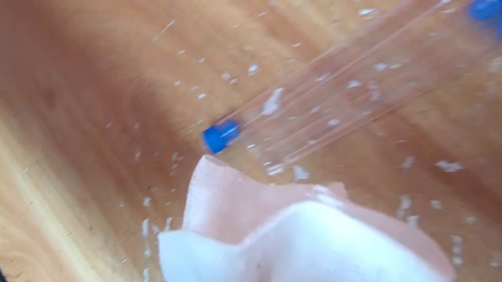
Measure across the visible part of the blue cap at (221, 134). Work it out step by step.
Actual span ≈ 2.3 cm
Opposite edges: (207, 145), (237, 124)
Span in pixels = sqrt((237 - 207)^2 + (145 - 124)^2) = 37 px
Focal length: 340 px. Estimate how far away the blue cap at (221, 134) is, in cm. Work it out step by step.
Distance from the camera = focal length * actual span / span in pixels = 340 * 2.3 / 37 = 21.1 cm
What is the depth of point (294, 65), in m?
0.210
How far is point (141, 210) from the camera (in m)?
0.231
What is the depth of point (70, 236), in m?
0.246
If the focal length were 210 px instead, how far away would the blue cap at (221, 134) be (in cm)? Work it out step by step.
Distance from the camera = focal length * actual span / span in pixels = 210 * 2.3 / 37 = 13.1 cm
